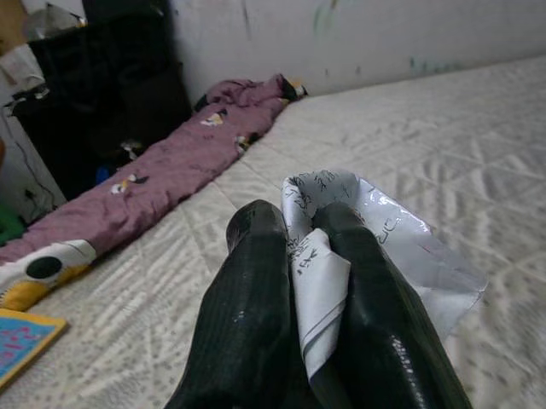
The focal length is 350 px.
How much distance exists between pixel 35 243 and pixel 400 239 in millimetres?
874

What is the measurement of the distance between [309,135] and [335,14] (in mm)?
586

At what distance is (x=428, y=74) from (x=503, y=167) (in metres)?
0.81

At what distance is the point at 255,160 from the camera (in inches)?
36.25

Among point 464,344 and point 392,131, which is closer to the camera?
point 464,344

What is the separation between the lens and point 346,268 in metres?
0.06

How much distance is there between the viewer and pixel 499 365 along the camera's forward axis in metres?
0.29

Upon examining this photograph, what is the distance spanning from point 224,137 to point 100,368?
78.7 centimetres

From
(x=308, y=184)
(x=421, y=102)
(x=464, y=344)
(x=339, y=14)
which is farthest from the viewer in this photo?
(x=339, y=14)

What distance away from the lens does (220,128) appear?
47.10 inches

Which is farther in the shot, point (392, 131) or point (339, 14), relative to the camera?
point (339, 14)

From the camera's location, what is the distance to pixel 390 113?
955mm

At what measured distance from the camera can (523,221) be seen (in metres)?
0.44

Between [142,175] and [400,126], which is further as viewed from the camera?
[142,175]

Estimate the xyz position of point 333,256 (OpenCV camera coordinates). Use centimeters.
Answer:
(1.2, 1.1, 6.6)

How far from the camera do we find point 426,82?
1.15 m

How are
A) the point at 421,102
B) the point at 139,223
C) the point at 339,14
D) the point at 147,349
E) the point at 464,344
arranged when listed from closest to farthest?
the point at 464,344
the point at 147,349
the point at 139,223
the point at 421,102
the point at 339,14

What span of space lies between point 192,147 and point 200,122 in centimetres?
23.7

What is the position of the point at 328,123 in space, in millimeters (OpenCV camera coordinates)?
(163, -225, 1024)

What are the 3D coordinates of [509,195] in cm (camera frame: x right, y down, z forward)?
(34.0, -0.6, 49.4)

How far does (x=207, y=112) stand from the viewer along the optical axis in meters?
1.39

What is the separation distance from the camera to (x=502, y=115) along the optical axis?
749 millimetres

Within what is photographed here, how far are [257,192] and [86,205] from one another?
17.63 inches
